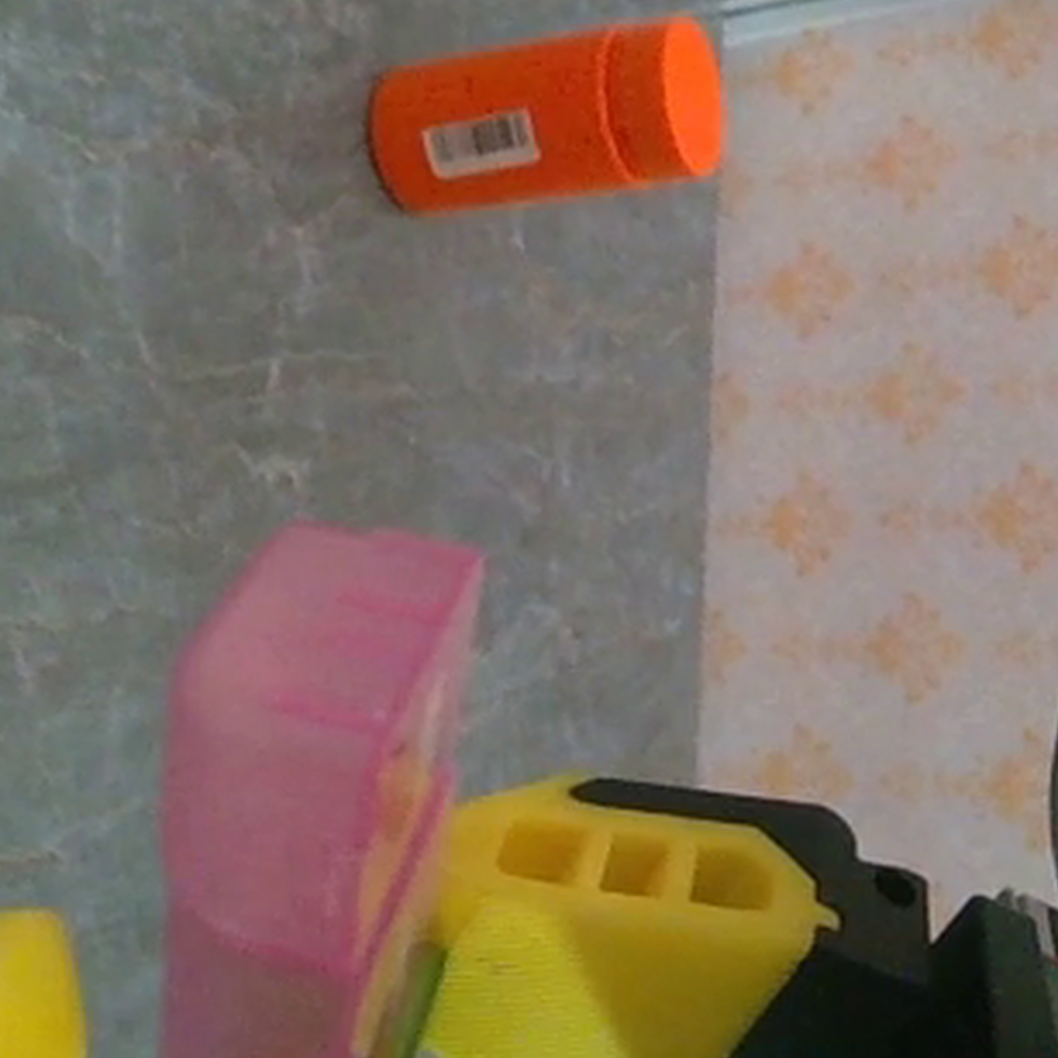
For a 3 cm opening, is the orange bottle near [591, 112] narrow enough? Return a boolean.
false
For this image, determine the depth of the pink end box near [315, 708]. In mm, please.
approximately 114 mm
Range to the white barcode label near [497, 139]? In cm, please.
approximately 43.6 cm
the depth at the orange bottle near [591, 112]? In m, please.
approximately 0.420 m
